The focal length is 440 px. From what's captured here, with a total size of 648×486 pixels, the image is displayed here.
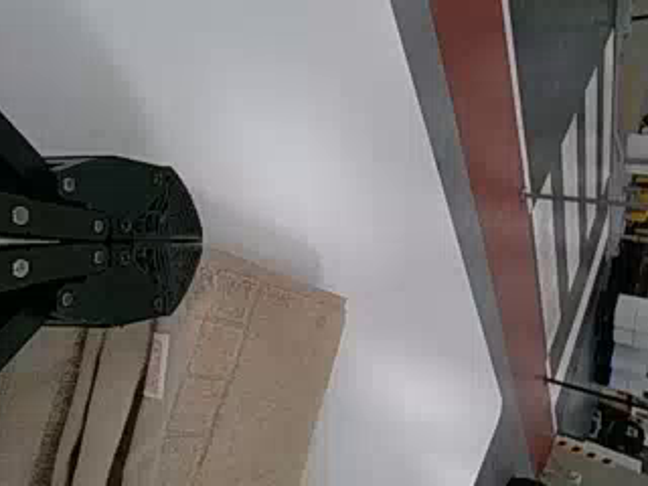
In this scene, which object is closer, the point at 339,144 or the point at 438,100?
the point at 339,144

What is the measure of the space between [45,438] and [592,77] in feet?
18.079

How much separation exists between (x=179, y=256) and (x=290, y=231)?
0.440ft

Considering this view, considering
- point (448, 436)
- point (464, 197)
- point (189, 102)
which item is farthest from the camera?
point (464, 197)

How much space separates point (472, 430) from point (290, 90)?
0.613 metres

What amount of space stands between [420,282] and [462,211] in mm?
2153

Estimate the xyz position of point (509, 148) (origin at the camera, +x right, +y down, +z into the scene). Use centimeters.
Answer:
(126.2, -64.1, 290.6)

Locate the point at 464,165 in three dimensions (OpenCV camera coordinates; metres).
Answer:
(0.796, -0.440, 2.429)

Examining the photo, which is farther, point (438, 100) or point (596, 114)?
point (596, 114)

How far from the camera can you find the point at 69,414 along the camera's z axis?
183 millimetres

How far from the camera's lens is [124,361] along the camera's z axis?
7.46 inches

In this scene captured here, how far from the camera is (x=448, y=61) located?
212.5 cm

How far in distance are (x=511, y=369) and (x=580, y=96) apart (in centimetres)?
274.8

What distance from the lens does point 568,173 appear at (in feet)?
13.642

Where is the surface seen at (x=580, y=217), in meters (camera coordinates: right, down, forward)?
(2.977, -0.295, 4.908)

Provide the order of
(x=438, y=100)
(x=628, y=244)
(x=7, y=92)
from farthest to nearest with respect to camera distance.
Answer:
(x=628, y=244), (x=438, y=100), (x=7, y=92)

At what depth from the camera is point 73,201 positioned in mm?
138

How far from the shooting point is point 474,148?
8.165ft

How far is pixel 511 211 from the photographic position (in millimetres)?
3115

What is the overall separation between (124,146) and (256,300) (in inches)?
4.11

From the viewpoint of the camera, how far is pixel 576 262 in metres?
5.133

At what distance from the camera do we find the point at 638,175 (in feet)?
21.881

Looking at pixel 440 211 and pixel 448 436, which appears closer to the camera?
pixel 440 211
